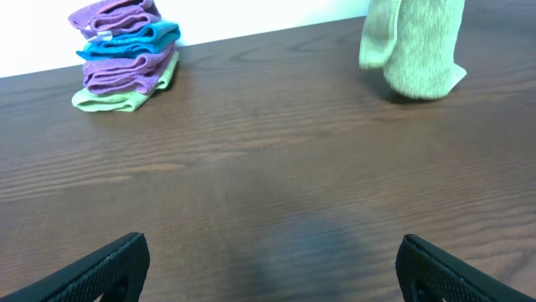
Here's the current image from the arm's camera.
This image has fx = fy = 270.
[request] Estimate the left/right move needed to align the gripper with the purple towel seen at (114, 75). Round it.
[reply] left 9 inches
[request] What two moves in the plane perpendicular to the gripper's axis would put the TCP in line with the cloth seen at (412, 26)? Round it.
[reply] right 6 inches; up 3 inches
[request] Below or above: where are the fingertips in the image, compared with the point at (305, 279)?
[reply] above
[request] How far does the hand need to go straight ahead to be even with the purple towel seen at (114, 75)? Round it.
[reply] around 13 inches
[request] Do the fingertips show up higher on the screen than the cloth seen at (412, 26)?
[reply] no
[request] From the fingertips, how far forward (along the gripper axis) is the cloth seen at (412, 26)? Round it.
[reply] around 11 inches
